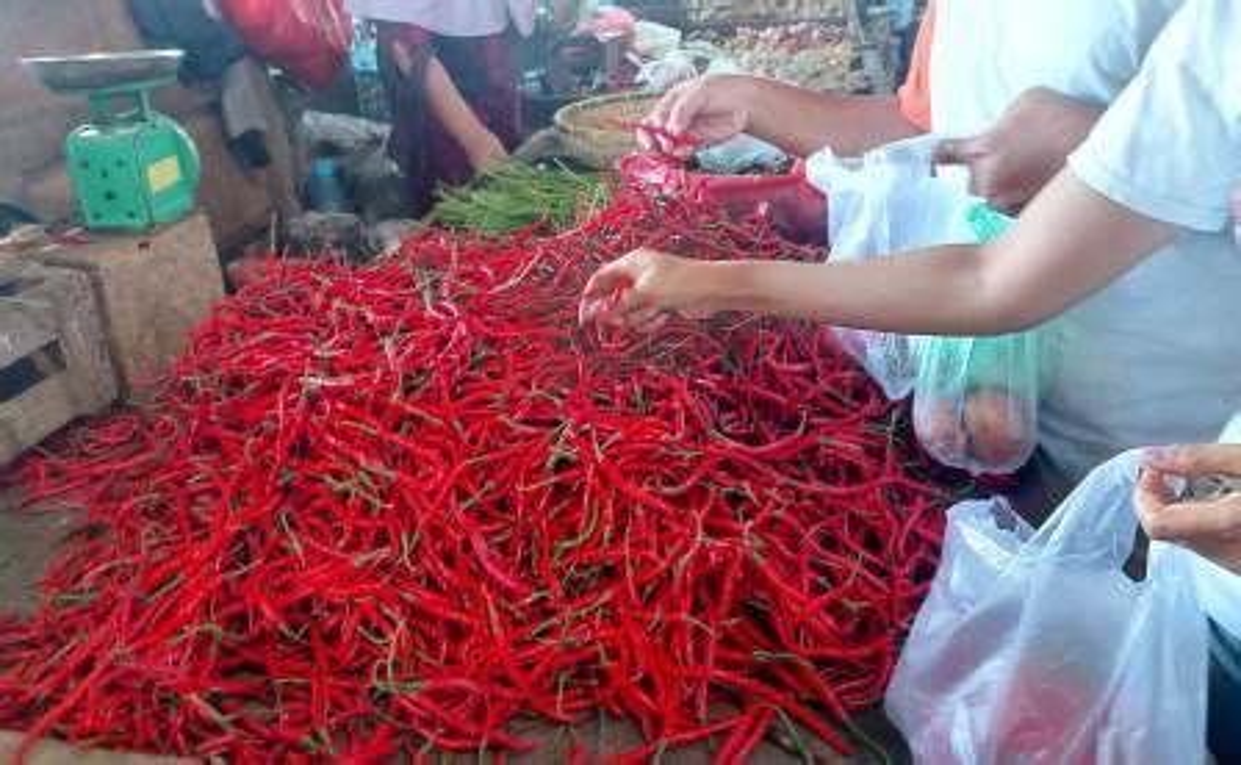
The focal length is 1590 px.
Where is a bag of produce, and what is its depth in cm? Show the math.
Pixel: (979, 392)
Opposite edges: (976, 472), (984, 206)
Apparent size = √((984 - 976)² + (472 - 206)²) = 266 px
Actual size ≈ 27.8 cm
Distance = focal length · actual size / apparent size = 1590 · 27.8 / 266 = 166.2 cm
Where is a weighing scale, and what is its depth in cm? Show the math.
Pixel: (123, 139)
Opposite edges: (92, 54), (153, 225)
Apparent size = √((153 - 92)² + (225 - 54)²) = 182 px
Actual size ≈ 26.9 cm
Distance = focal length · actual size / apparent size = 1590 · 26.9 / 182 = 235.0 cm
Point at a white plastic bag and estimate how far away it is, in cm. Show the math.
Pixel: (887, 228)
Opposite edges: (885, 392), (890, 145)
Apparent size = √((890 - 885)² + (392 - 145)²) = 247 px
Actual size ≈ 27.5 cm
Distance = focal length · actual size / apparent size = 1590 · 27.5 / 247 = 177.0 cm
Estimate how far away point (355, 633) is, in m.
1.65
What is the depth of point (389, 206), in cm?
350.9
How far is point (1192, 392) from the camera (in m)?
1.59
